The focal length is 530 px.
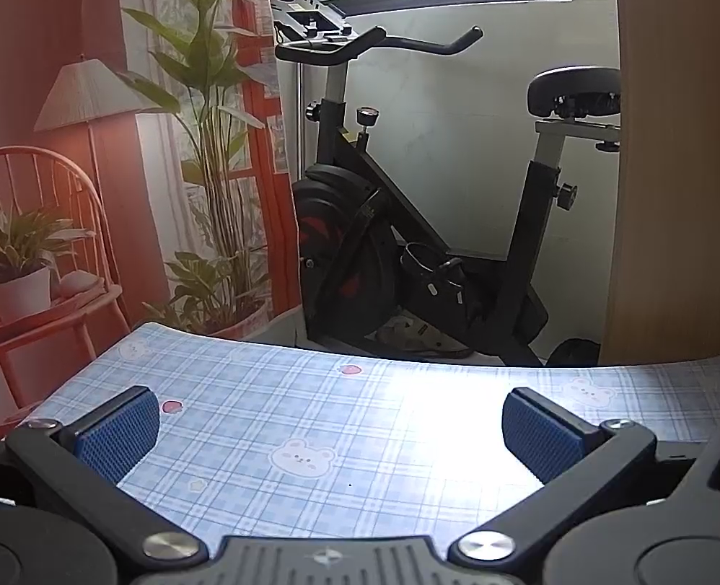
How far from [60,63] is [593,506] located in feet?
3.65

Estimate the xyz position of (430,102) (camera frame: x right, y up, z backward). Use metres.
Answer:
(0.208, 0.546, -1.482)

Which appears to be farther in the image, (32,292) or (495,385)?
(32,292)

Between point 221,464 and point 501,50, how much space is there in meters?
1.22

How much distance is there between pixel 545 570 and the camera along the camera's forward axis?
5.4 centimetres

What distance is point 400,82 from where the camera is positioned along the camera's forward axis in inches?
59.76

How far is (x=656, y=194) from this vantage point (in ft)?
1.99

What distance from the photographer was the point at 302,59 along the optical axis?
3.538ft

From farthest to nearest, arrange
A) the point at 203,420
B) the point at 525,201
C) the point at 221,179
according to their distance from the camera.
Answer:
the point at 221,179
the point at 525,201
the point at 203,420

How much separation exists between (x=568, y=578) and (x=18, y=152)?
1086mm

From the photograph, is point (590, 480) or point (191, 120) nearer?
point (590, 480)

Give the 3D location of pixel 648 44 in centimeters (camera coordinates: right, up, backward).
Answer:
(36.0, 29.5, -54.0)

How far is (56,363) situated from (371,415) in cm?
77.3

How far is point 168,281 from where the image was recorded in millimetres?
1189

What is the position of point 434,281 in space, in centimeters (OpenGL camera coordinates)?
(14.9, 2.1, -106.7)

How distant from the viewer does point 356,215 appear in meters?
1.37

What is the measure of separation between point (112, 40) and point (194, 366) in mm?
715

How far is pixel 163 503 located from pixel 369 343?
114.5 cm

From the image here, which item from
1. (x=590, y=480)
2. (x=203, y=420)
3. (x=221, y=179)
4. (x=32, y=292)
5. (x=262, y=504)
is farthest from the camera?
(x=221, y=179)

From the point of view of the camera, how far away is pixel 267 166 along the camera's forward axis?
132.1cm

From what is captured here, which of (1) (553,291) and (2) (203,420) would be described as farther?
(1) (553,291)

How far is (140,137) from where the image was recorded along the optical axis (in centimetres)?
104.9

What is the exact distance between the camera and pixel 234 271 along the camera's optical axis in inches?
52.06
